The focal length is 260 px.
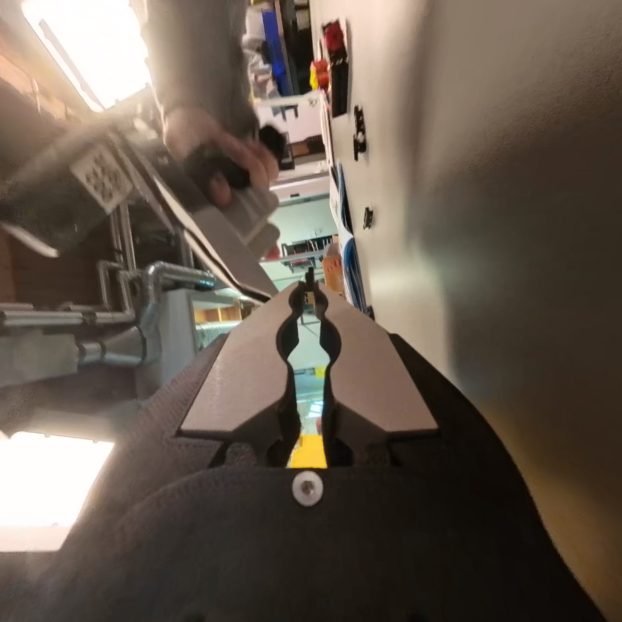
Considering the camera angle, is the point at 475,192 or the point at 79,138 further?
the point at 79,138

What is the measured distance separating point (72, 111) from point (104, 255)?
128.8 cm

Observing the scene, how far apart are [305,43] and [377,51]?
3.04 m

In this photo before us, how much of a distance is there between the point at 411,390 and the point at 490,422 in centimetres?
2.7

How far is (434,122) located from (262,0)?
2.80 meters

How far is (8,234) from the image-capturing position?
6.628 ft

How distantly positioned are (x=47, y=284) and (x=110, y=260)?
0.72 metres

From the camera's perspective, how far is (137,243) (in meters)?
3.40

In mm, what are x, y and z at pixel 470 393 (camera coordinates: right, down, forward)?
(54, 28, 89)

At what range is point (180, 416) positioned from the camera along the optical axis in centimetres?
6.7

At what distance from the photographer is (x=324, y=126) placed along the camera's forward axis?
0.55 m

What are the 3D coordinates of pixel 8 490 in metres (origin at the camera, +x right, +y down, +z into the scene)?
(-0.791, 0.470, 0.683)

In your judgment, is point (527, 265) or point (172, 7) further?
point (172, 7)

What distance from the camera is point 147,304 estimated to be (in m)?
2.80

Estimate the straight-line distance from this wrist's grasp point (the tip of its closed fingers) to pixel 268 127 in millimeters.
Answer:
155

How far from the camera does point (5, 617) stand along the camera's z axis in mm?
1533

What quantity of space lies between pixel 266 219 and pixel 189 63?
12.6cm

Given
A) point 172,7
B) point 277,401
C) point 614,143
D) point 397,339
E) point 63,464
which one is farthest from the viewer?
point 63,464

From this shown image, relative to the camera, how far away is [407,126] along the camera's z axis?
0.372ft

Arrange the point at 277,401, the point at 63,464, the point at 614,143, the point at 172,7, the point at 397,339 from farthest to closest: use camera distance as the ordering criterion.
1. the point at 63,464
2. the point at 172,7
3. the point at 397,339
4. the point at 277,401
5. the point at 614,143

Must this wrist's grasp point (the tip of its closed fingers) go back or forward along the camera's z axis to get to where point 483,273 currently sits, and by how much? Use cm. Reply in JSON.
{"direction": "back", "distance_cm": 8.0}

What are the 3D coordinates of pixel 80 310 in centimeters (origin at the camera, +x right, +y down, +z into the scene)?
(-204.5, -0.7, 231.9)

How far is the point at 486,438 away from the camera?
0.207 ft

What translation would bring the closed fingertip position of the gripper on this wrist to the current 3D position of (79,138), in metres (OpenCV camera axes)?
(-0.155, -0.100, 0.022)

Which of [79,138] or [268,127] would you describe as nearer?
[79,138]

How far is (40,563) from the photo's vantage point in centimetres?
175.2

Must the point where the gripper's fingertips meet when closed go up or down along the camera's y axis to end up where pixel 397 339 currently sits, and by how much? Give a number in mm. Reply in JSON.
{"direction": "down", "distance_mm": 25}
